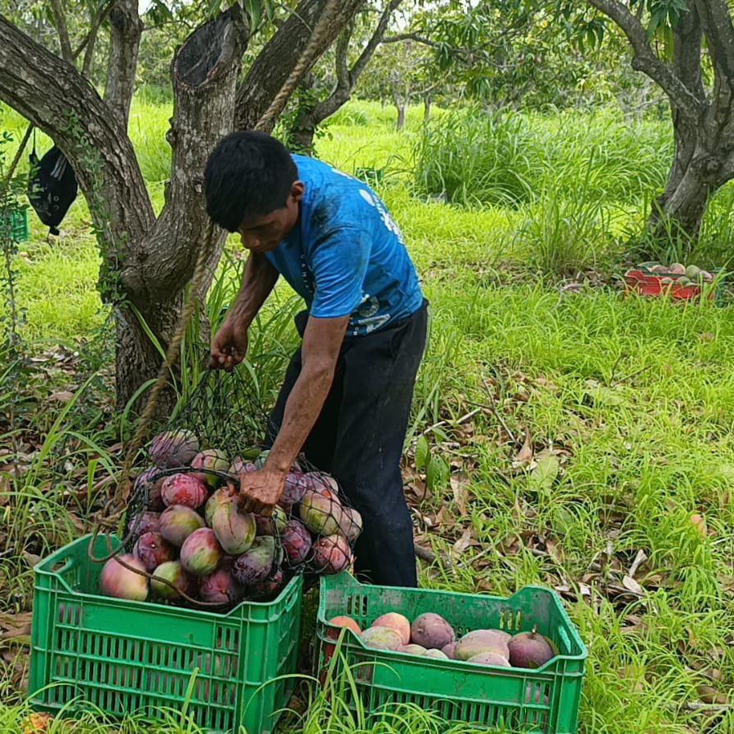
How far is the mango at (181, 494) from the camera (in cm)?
224.6
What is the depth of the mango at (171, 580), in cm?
214.1
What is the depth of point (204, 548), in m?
2.123
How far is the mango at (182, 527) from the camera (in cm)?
219.3
